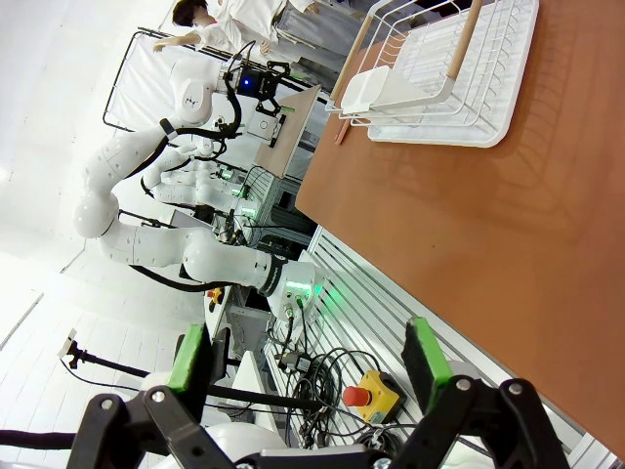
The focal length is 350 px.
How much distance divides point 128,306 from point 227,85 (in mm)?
3169

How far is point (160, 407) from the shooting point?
86 millimetres

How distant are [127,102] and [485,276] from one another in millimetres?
3494

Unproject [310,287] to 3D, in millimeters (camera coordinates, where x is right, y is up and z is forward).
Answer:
(-9, -134, 1014)

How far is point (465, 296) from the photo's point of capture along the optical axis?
18.18 inches

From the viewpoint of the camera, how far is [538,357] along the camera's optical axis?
324 mm

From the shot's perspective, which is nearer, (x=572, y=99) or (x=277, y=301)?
(x=572, y=99)

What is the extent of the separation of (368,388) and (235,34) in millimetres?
1973

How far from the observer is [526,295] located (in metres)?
0.367

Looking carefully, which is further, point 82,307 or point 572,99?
point 82,307

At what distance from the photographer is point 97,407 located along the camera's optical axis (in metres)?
0.083

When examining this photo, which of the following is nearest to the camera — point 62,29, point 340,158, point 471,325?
point 471,325

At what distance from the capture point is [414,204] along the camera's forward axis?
64.2 centimetres

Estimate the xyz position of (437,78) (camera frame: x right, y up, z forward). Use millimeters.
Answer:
(261, 341, 656)

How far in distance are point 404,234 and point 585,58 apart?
442 mm

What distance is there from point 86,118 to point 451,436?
12.809 ft

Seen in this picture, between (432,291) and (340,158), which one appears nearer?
(432,291)

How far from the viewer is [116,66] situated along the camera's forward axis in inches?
112.10

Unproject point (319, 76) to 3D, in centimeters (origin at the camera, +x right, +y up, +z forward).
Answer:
(4.2, 104.5, 208.1)

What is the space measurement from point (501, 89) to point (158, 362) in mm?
3133

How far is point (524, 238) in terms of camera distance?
392mm

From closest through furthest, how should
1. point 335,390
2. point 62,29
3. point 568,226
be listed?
point 568,226 → point 335,390 → point 62,29

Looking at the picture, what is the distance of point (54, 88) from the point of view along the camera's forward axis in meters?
2.698
